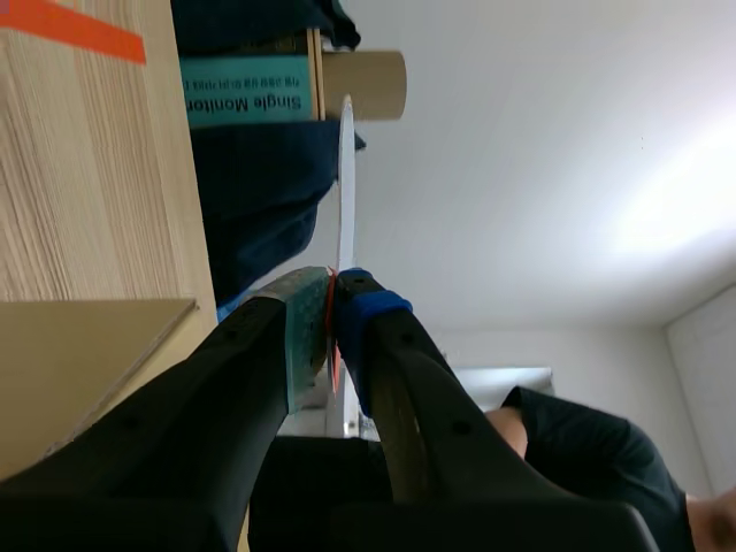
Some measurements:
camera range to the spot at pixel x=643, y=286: 79.9 inches
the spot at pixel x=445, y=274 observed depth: 76.1 inches
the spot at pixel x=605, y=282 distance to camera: 78.1 inches
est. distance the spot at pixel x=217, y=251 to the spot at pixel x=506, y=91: 33.4 inches
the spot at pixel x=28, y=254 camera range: 8.8 inches
